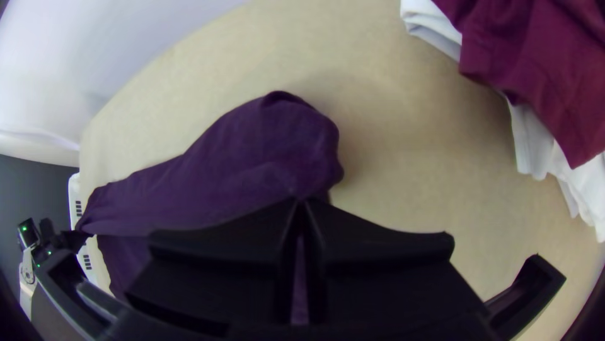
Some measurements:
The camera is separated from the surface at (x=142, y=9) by 23.5 cm.
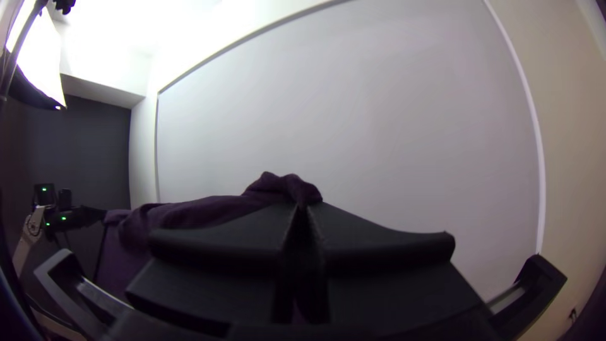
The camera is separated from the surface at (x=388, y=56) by 65.1 cm.
